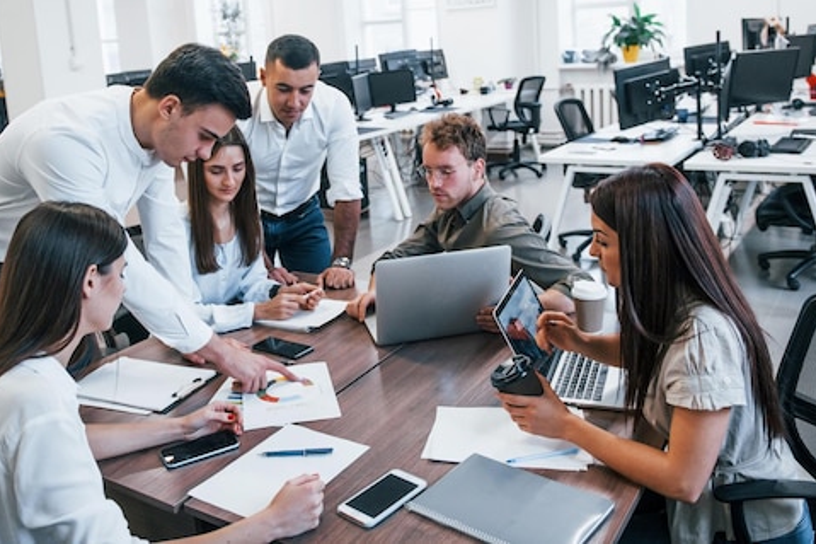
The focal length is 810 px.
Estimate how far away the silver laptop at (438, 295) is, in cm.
197.3
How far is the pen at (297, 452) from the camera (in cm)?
150.7
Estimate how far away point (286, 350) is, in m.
2.037
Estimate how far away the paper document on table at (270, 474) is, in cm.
146.0
